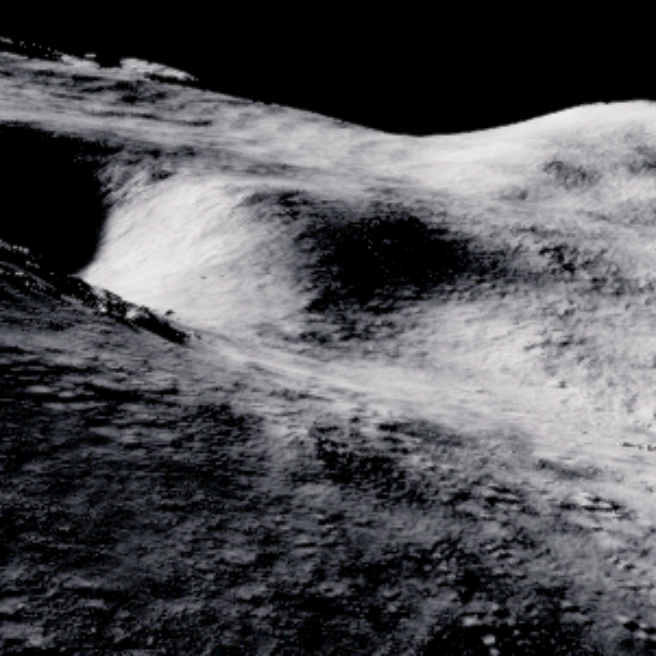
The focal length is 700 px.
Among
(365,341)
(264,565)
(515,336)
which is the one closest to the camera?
(264,565)

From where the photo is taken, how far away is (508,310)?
73.7 m

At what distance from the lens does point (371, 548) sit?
16.2 m

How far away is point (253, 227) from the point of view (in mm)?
78425

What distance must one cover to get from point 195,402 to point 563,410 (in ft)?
118

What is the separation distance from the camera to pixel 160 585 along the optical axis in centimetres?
1165

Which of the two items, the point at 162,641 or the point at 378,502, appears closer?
the point at 162,641

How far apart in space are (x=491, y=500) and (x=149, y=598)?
42.3 ft

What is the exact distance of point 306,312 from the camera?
202ft

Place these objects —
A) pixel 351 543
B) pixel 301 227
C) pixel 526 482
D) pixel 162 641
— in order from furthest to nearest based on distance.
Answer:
pixel 301 227
pixel 526 482
pixel 351 543
pixel 162 641

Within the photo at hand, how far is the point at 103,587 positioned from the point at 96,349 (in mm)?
10473

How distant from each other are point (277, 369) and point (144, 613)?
2104 centimetres

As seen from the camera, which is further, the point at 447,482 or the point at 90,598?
the point at 447,482

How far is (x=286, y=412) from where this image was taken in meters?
22.8

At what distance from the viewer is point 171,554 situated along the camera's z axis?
12532mm

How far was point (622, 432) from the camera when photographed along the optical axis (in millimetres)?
46171

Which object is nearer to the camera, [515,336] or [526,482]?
[526,482]

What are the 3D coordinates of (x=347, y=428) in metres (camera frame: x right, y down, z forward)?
(0.42, 3.26, 23.96)

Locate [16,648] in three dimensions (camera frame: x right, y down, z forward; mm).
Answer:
(-4197, 4284, 9051)

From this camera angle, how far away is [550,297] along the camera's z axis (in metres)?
79.8

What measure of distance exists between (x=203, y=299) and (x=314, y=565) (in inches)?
1893

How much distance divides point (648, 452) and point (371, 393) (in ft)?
46.0

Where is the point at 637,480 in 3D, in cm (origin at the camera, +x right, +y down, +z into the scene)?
(1109, 555, 2929)
